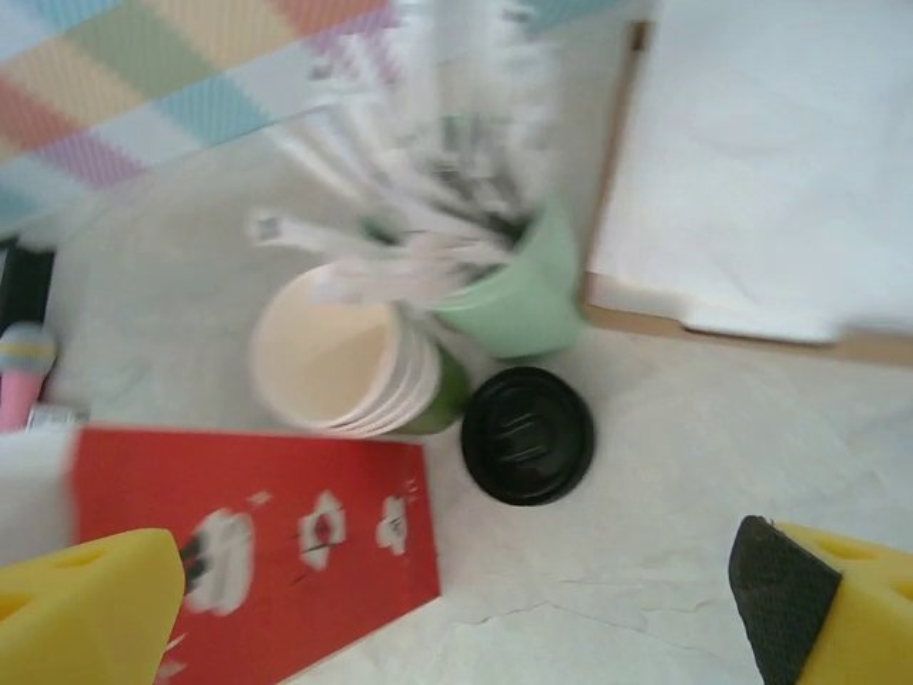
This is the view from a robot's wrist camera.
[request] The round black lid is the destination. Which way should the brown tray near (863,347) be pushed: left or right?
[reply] left
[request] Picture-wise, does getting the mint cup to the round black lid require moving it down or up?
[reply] down
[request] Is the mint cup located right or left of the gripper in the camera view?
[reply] right
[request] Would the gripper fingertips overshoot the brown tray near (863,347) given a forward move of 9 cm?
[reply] no
